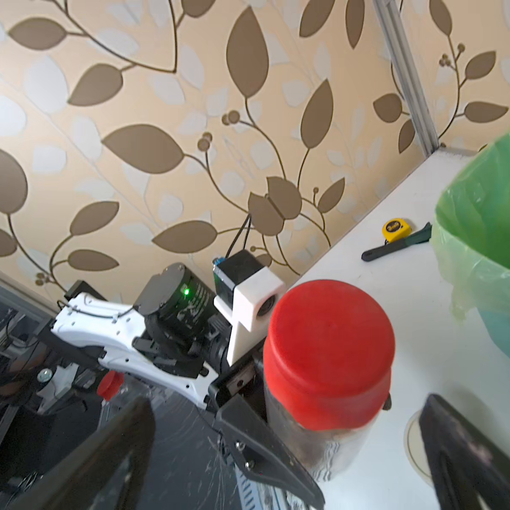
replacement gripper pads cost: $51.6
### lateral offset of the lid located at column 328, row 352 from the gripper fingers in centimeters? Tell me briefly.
About 2.0 cm right, I think.

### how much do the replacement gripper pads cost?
the replacement gripper pads cost $51.6.

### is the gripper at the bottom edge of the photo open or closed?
it's open

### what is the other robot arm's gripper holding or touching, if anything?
it's at a clear container with a red lid.

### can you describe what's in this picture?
a robot arm is at a clear container with a red lid over a white table, with a green-bag-lined bin, a yellow and black tool and leaf-patterned wallpaper around it.

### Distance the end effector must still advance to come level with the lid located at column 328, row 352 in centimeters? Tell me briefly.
3.6 cm forward.

